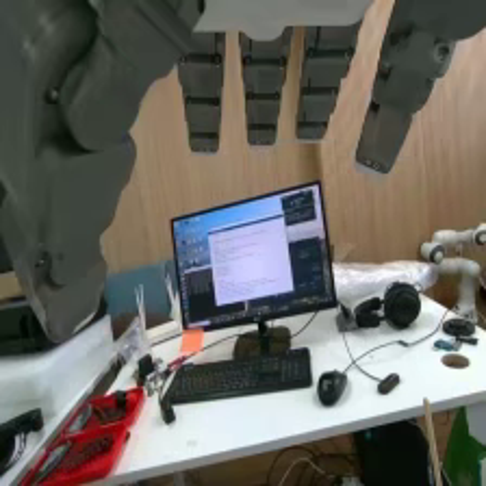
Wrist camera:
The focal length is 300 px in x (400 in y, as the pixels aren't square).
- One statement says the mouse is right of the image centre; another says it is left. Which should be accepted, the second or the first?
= the first
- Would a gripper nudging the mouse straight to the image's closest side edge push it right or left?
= right
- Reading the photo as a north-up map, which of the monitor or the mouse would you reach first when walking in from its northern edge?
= the monitor
